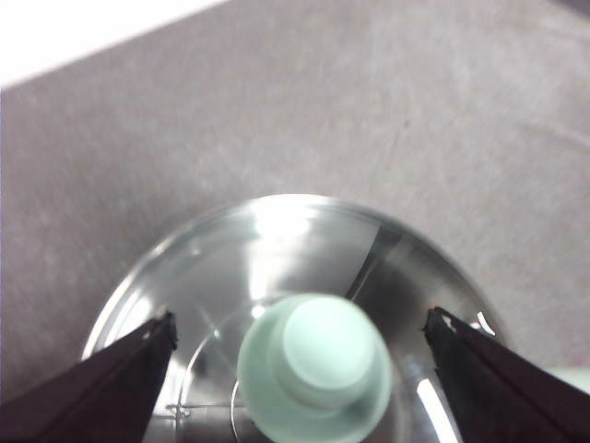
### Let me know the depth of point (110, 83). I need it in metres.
0.423 m

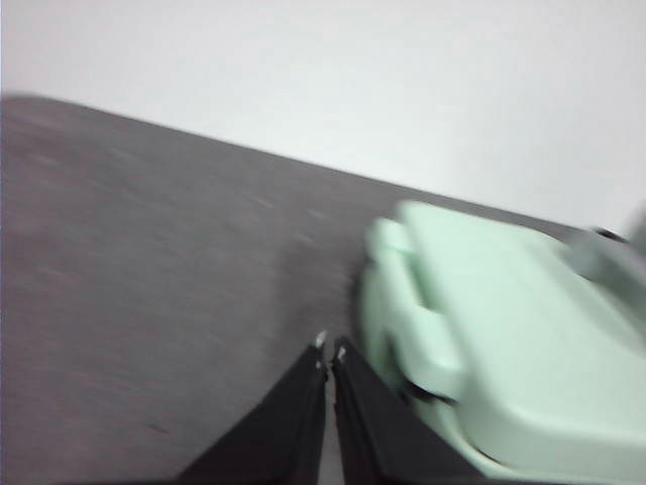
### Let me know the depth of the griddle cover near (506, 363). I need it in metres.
0.238 m

